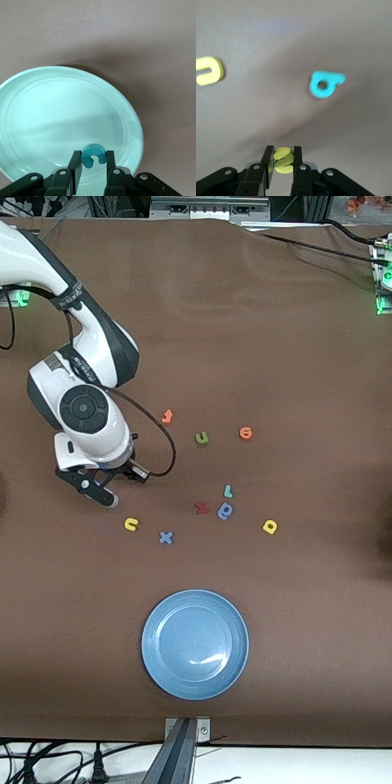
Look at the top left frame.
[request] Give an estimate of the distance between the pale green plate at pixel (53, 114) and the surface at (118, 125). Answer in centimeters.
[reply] 8 cm
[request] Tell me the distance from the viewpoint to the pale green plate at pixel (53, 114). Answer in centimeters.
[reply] 20 cm
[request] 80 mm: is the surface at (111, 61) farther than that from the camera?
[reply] Yes
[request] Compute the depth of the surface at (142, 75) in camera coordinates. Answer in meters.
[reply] 0.19 m
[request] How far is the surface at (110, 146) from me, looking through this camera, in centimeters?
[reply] 21 cm
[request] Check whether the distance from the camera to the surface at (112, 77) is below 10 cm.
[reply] No
